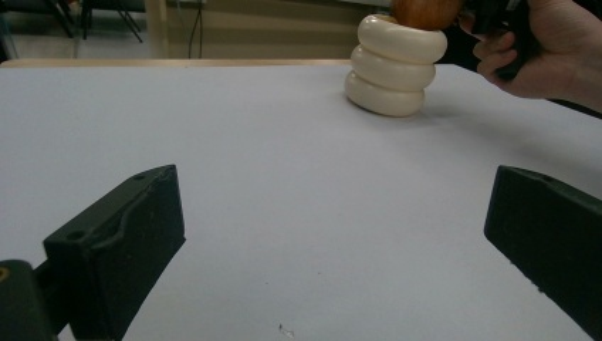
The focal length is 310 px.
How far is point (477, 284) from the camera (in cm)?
18.1
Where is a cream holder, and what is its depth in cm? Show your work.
Position in the image: (398, 51)
Opposite edges: (381, 112), (405, 28)
Size in the image = sqrt((405 - 381)**2 + (112 - 28)**2) = 87 px
Physical size ~ 9.4 cm
Depth = focal length * physical size / size in the image = 310 * 9.4 / 87 = 33.5 cm
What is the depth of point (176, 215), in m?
0.086
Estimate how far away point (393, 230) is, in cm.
20.9
